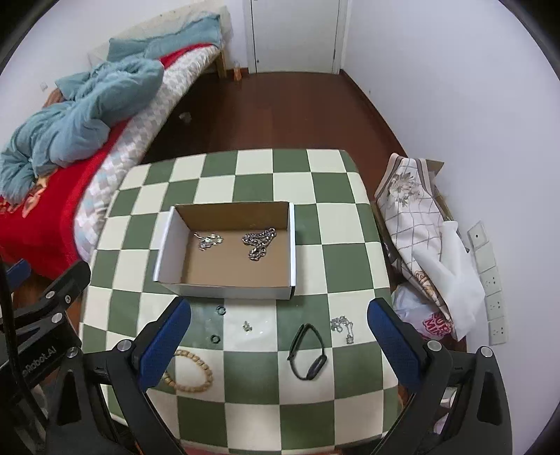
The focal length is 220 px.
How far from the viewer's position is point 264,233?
349mm

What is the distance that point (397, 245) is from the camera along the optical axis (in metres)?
0.64

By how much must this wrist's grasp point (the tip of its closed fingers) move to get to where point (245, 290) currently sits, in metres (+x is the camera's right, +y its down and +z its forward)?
(-0.042, 0.028, 0.128)

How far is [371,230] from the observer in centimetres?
35.6

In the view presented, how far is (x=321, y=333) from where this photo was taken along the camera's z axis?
279 millimetres

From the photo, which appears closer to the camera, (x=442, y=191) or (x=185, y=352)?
(x=185, y=352)

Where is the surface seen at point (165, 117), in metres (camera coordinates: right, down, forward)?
(-0.443, -0.471, 0.664)

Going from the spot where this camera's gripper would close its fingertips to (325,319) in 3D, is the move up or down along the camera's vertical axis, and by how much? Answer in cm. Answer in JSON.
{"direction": "down", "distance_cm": 8.0}

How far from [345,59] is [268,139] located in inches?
57.99

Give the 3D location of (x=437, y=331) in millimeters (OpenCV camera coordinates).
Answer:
(500, 294, 494)

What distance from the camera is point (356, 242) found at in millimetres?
345

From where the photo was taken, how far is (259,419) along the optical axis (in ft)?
0.72

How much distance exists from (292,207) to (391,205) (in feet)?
1.69

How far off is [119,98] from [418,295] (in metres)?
1.12

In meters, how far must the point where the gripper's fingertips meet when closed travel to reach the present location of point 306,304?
0.18

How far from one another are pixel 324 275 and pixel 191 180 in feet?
1.05

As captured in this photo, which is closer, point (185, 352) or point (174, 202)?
point (185, 352)

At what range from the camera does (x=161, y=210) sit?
0.38m

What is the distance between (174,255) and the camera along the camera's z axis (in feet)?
0.98

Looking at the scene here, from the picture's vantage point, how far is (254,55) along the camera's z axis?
1557 mm

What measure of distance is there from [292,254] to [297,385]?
7.16 inches

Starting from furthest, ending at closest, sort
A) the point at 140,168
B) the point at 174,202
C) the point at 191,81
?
the point at 191,81 > the point at 140,168 > the point at 174,202

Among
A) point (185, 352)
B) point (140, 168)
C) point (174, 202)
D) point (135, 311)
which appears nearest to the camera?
point (185, 352)

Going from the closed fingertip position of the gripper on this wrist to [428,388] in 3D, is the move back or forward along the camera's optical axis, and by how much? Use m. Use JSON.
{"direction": "back", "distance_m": 0.085}

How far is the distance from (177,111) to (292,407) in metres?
1.90

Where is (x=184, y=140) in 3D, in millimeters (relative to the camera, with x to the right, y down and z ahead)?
(-599, -623, 1190)

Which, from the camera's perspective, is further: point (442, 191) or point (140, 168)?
point (442, 191)
